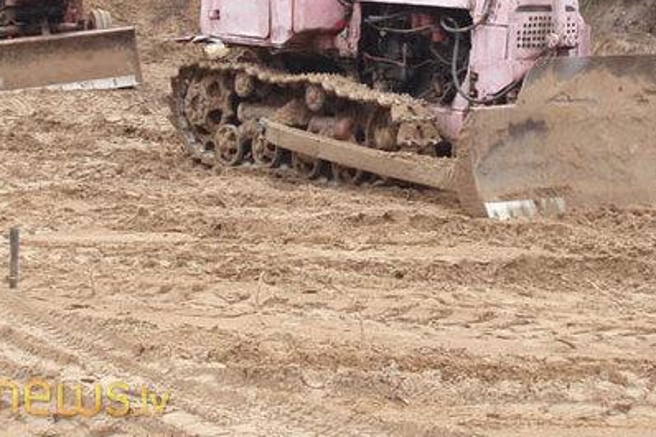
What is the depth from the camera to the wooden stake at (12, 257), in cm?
731.2
